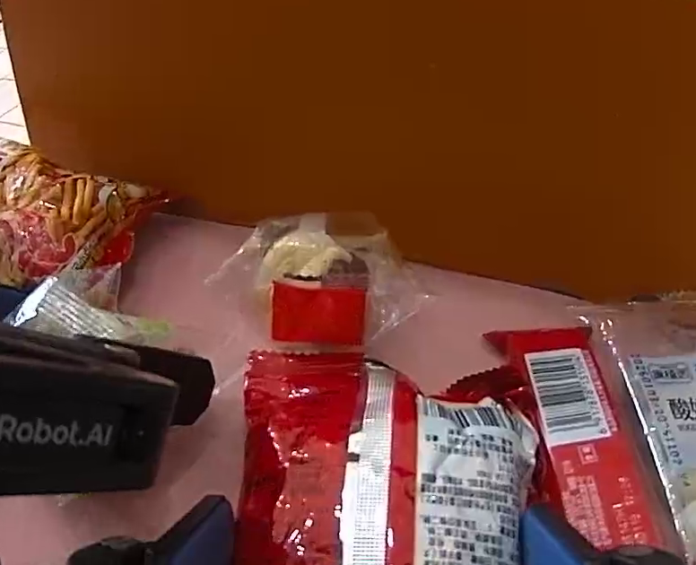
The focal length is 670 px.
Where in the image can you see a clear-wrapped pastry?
(314,256)

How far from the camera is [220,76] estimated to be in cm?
21.9

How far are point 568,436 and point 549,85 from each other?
0.330ft

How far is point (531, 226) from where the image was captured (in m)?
0.219

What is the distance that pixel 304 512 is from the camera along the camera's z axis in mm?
127

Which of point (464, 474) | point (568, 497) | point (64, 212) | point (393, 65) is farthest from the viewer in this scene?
point (64, 212)

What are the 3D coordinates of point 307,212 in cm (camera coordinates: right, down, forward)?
(-1.5, -2.5, 24.5)

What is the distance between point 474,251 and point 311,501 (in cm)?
12.9

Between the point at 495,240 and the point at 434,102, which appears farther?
the point at 495,240

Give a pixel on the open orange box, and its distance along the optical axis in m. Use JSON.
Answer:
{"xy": [390, 94], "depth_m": 0.205}

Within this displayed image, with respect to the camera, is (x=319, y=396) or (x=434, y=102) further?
(x=434, y=102)

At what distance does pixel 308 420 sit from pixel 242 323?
84mm

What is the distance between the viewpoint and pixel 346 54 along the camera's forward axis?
200 mm

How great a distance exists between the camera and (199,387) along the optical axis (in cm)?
15.2

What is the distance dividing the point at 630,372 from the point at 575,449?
0.033m

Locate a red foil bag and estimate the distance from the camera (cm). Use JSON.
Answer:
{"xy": [381, 471], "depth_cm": 13.3}

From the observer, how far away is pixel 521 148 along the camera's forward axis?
0.664ft

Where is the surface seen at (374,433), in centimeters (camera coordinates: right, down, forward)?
(0.5, 3.2, 13.9)

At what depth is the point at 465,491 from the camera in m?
0.130

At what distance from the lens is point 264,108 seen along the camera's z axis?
222mm

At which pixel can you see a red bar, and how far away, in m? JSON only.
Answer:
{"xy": [578, 435], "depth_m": 0.170}
